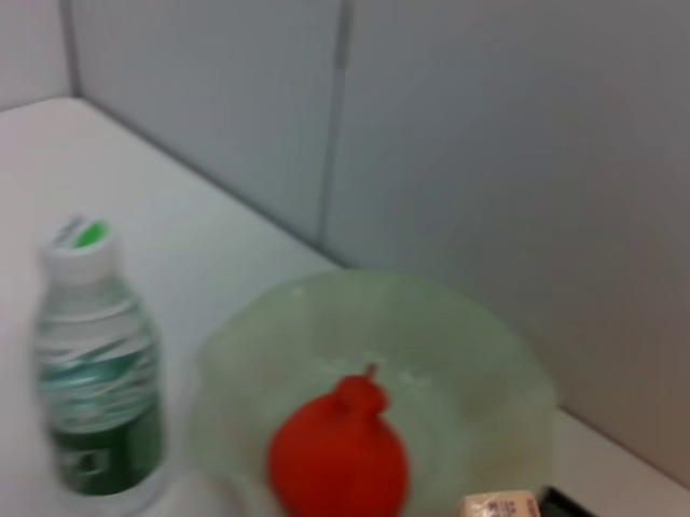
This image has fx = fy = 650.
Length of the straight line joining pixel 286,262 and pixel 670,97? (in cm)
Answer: 32.6
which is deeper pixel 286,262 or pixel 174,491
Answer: pixel 286,262
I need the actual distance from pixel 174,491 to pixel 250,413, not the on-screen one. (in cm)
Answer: 6.2
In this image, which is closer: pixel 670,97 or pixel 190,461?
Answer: pixel 670,97
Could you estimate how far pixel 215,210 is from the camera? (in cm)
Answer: 61.5
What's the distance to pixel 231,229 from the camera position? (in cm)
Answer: 59.4
